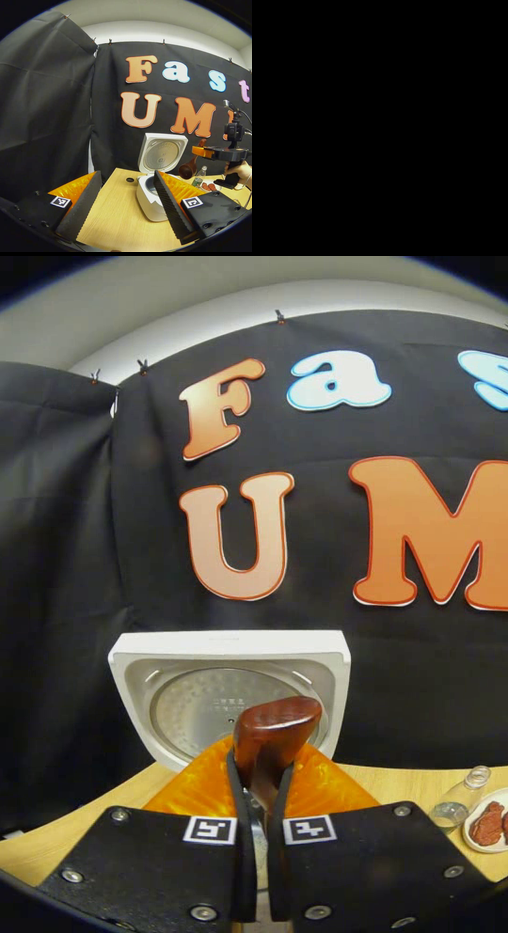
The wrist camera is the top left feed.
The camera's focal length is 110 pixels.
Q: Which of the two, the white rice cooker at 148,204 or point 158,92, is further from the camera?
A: point 158,92
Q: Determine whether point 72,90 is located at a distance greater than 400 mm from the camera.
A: yes
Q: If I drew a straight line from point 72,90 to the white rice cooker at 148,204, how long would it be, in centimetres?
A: approx. 91.7 cm
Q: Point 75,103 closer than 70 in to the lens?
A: yes
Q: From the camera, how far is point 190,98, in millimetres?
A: approx. 759 mm
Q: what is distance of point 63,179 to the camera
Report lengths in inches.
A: approx. 26.3 in
